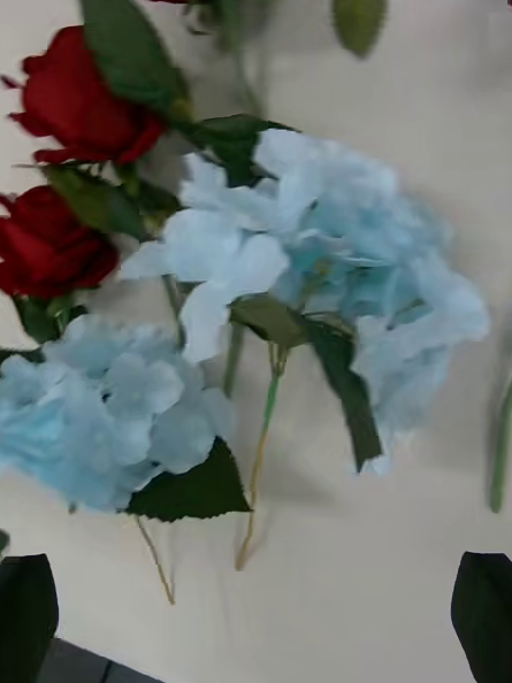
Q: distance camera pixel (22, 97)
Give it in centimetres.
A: Depth: 24.6 centimetres.
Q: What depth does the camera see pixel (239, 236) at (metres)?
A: About 0.184 metres.
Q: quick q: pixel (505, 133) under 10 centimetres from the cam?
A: no
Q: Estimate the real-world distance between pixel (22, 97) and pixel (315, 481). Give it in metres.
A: Just about 0.294 metres.
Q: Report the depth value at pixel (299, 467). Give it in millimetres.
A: It's 311 millimetres away.
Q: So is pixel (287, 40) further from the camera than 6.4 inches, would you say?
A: yes
